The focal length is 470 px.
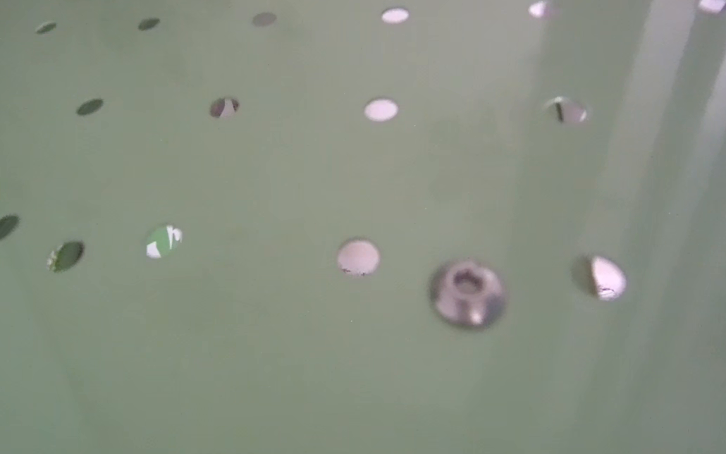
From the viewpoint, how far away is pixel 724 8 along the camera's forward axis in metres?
0.095

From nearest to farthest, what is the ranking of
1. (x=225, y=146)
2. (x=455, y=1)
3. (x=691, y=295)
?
(x=691, y=295) → (x=225, y=146) → (x=455, y=1)

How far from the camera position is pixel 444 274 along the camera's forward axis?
2.50 inches

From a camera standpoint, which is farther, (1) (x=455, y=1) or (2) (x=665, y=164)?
(1) (x=455, y=1)

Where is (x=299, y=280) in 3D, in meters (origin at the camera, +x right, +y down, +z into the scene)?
(-0.009, 0.007, 0.064)

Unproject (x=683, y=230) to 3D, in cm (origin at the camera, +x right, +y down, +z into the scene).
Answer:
(4.1, 0.0, 6.6)

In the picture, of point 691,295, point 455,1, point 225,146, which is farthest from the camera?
point 455,1

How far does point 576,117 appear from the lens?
0.261 ft

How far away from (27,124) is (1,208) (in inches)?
0.88

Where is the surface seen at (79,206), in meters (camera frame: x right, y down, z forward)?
(-0.048, -0.003, 0.075)

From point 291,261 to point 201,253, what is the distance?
0.014 metres

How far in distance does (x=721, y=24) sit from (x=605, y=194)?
0.048m

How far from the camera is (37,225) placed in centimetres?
7.4

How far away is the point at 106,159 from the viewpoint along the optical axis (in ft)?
0.268

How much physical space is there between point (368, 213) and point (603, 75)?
0.160ft

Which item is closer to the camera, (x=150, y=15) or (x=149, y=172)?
(x=149, y=172)

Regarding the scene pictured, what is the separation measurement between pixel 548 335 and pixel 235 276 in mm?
40

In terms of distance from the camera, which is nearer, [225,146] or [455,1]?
[225,146]

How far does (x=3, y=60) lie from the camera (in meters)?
0.106

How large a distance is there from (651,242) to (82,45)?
0.121 metres

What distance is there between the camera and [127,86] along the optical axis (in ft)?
0.312

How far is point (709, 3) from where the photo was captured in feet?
0.315

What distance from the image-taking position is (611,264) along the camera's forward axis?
6.3 centimetres
